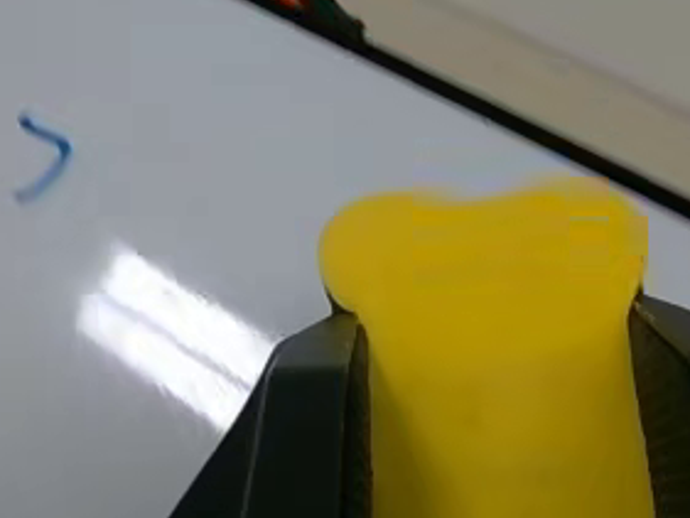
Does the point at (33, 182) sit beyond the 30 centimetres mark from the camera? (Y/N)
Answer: N
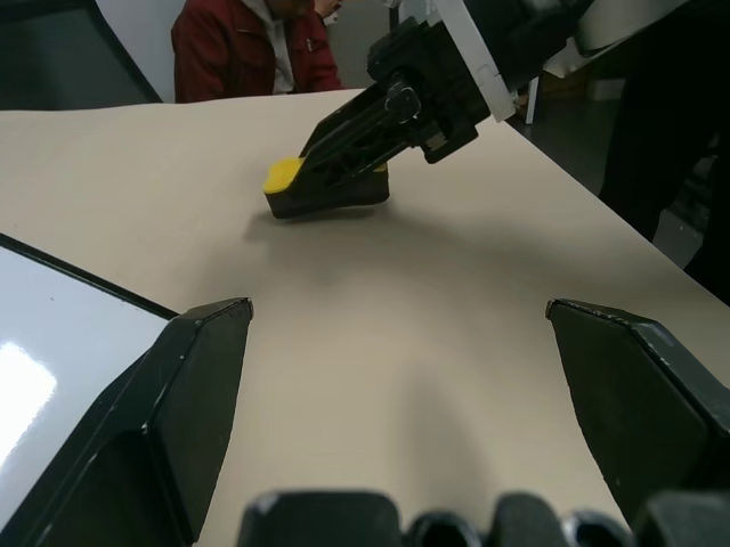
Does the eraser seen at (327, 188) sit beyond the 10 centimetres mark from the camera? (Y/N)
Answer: Y
